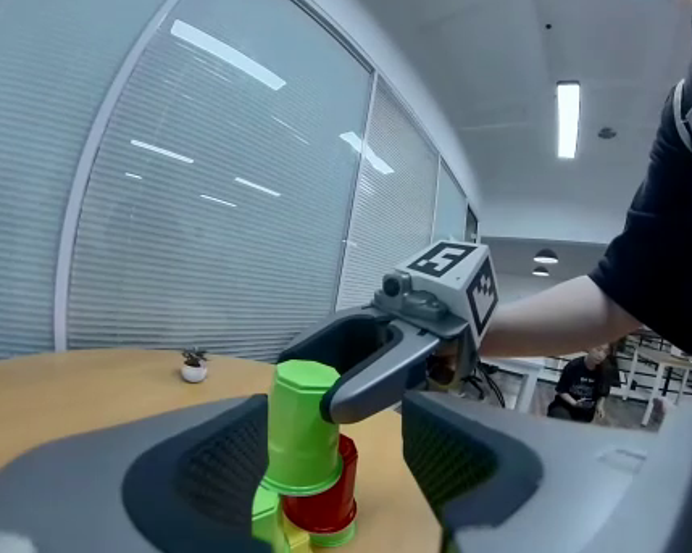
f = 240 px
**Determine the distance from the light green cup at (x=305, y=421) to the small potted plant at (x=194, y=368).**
501 mm

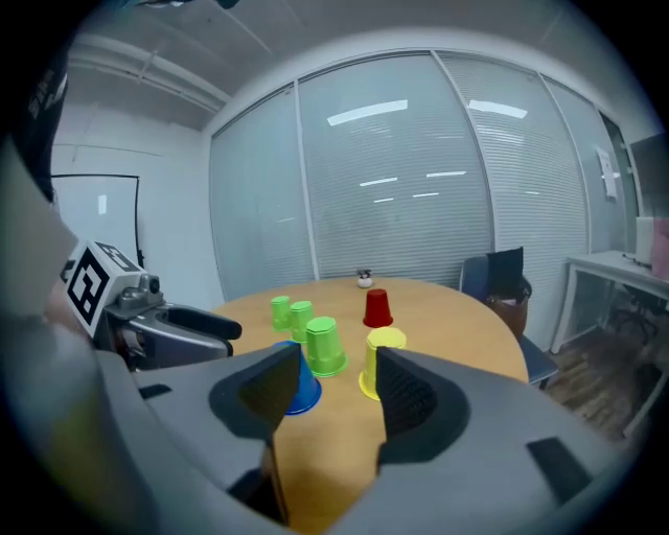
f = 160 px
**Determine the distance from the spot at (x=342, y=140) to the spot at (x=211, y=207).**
1323 mm

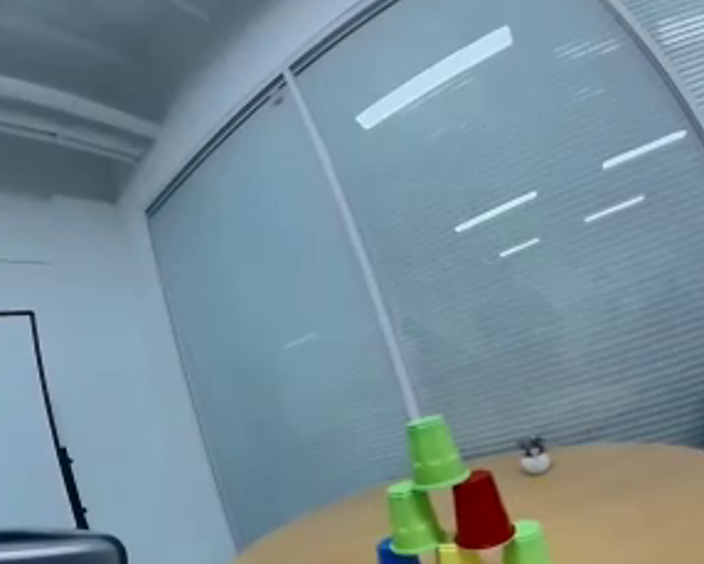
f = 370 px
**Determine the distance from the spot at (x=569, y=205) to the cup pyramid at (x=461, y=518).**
947 mm

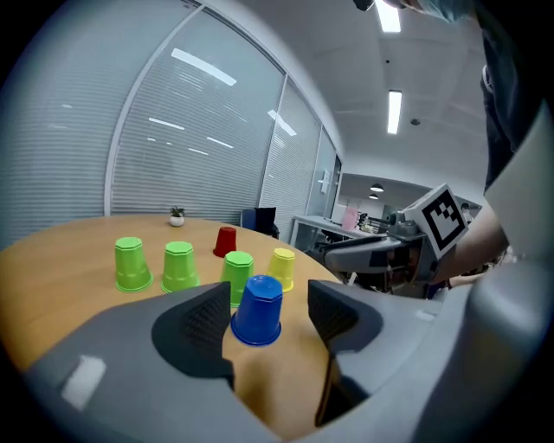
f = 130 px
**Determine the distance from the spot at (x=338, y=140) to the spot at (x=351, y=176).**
1744 mm

